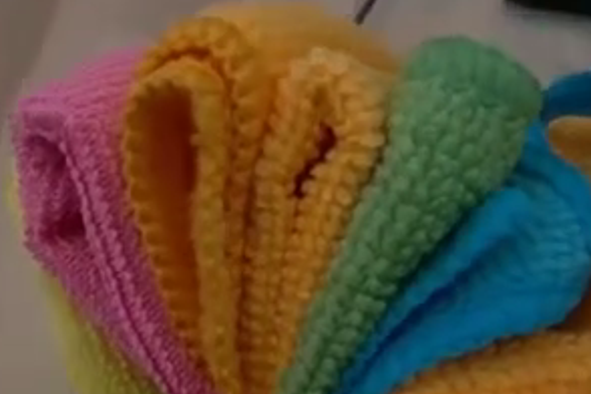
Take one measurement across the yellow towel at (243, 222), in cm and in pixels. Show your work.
Real span ≈ 2.6 cm
Edge pixels: (127, 176), (327, 255)
Apparent span = √((327 − 127)² + (255 − 176)²) = 215 px
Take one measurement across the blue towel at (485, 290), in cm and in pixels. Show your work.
Real span ≈ 1.4 cm
Edge pixels: (433, 253), (537, 328)
Apparent span = √((537 − 433)² + (328 − 253)²) = 128 px
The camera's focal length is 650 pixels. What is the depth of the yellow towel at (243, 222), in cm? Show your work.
Depth = focal length × real span ÷ apparent span = 650 × 2.6 ÷ 215 = 7.9 cm
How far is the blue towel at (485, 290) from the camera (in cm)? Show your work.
Depth = focal length × real span ÷ apparent span = 650 × 1.4 ÷ 128 = 7.1 cm
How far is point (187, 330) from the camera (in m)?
0.082
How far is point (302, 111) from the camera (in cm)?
7.8
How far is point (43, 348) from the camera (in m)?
0.213
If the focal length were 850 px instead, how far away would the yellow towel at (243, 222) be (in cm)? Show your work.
Depth = focal length × real span ÷ apparent span = 850 × 2.6 ÷ 215 = 10.3 cm
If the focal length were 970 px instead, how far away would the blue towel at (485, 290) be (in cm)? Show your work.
Depth = focal length × real span ÷ apparent span = 970 × 1.4 ÷ 128 = 10.6 cm
